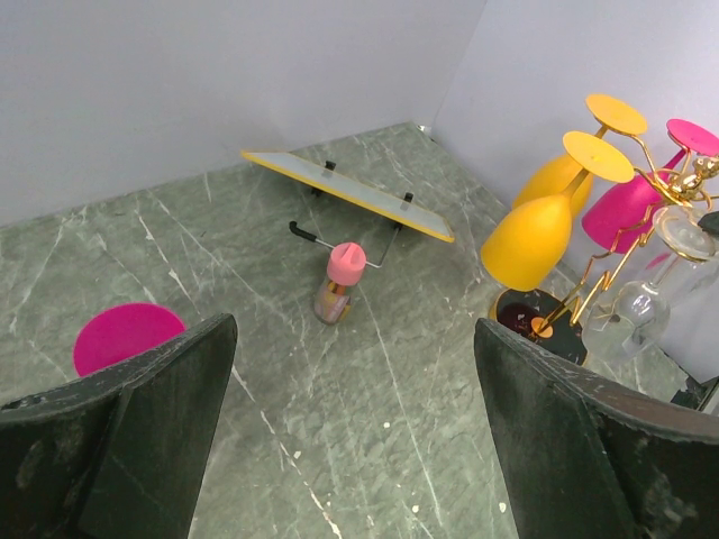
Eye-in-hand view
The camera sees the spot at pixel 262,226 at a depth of 26.3 inches.
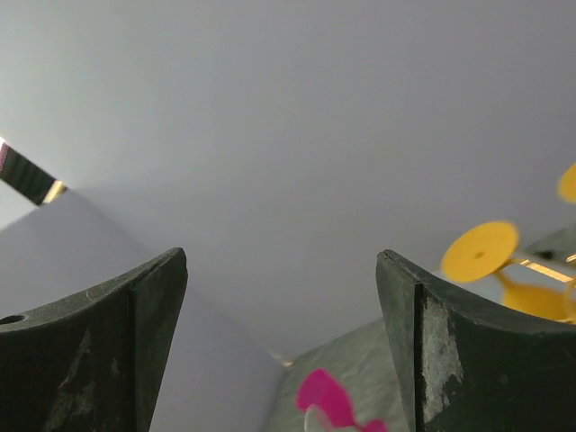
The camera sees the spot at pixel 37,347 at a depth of 2.5 inches.
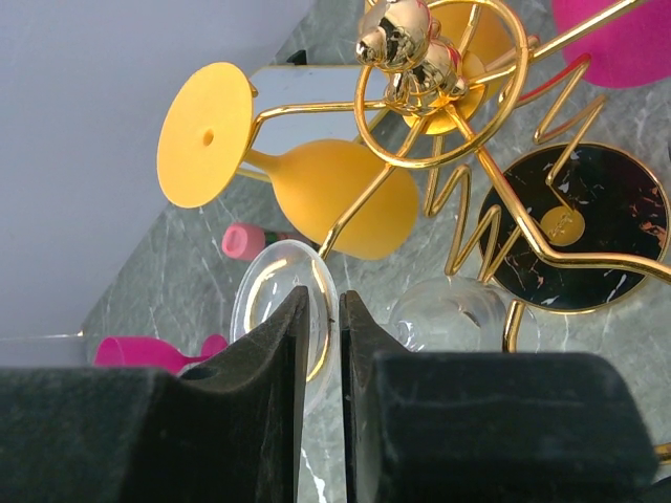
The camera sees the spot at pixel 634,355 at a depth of 13.3 inches.
